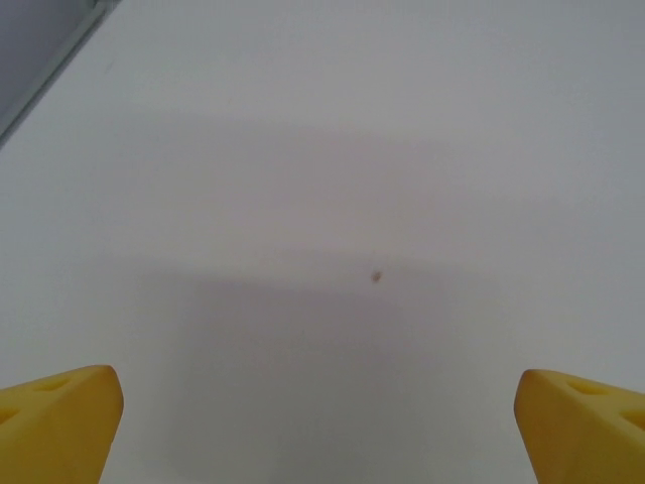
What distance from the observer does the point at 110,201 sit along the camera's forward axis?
0.211m

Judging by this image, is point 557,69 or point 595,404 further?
point 557,69

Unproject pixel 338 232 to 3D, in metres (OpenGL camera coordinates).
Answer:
(0.009, 0.005, -0.200)

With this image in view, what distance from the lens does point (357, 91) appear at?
0.256m

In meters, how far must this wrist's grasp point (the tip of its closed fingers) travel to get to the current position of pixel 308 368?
0.074

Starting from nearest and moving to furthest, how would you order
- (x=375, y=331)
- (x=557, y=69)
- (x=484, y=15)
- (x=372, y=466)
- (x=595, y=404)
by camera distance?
(x=595, y=404)
(x=372, y=466)
(x=375, y=331)
(x=557, y=69)
(x=484, y=15)

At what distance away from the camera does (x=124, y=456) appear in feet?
0.483

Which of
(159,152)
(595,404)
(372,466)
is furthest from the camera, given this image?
(159,152)

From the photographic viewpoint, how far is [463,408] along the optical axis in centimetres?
15.5

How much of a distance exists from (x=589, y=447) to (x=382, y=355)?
99 millimetres

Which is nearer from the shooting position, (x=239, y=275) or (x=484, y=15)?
(x=239, y=275)

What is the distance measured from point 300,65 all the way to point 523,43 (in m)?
0.162

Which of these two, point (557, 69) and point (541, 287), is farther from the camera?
point (557, 69)

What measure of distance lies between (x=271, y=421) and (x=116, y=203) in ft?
0.460

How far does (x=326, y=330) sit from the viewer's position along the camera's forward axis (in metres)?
0.173

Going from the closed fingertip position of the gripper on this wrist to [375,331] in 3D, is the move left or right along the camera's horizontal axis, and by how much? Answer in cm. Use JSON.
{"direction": "right", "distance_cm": 2.3}

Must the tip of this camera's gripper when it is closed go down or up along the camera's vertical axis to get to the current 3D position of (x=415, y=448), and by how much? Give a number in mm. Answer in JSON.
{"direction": "down", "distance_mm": 43}

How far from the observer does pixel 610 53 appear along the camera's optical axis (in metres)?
0.274

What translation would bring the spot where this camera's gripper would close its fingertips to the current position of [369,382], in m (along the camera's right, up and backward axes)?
(0.018, -0.023, -0.068)

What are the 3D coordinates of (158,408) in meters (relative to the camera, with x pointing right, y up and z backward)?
(-0.064, -0.066, -0.156)

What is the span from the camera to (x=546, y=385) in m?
0.083

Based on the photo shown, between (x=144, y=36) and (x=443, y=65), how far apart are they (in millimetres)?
220

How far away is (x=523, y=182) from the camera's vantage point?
0.215 m

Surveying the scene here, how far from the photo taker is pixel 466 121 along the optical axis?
24.0cm

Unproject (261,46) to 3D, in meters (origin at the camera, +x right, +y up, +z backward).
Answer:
(-0.042, 0.141, -0.284)

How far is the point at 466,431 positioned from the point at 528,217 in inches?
4.42

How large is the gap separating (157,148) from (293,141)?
0.263ft
